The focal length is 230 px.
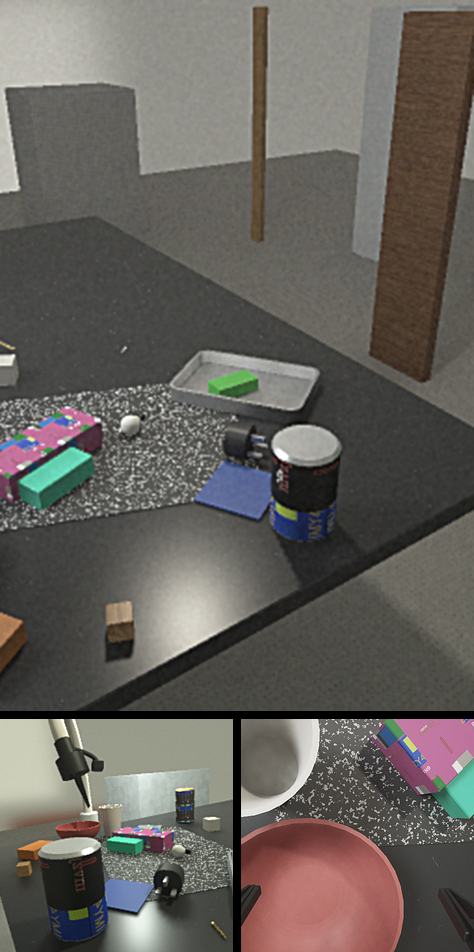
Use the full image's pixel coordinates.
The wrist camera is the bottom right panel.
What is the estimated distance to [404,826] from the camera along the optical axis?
0.703 feet

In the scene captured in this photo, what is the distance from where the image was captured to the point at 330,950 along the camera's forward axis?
199 mm

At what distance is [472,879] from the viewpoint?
0.773 ft

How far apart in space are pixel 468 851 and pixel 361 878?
0.112m

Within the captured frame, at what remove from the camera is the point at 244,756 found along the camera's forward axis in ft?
0.586

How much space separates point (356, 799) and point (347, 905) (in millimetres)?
93

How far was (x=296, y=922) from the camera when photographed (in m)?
0.201

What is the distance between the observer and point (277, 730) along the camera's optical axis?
6.59 inches

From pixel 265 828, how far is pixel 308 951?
4.61 inches

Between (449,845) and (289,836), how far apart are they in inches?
5.87

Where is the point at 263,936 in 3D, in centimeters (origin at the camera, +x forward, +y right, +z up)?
(18.9, -7.6, -8.2)

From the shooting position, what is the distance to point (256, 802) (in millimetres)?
135

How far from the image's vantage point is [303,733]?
12.8 cm

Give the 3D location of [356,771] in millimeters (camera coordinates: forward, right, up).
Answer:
(200, -1, 55)

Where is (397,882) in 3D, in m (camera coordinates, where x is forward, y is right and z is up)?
(0.166, 0.028, -0.033)

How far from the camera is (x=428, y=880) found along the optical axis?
0.227 m
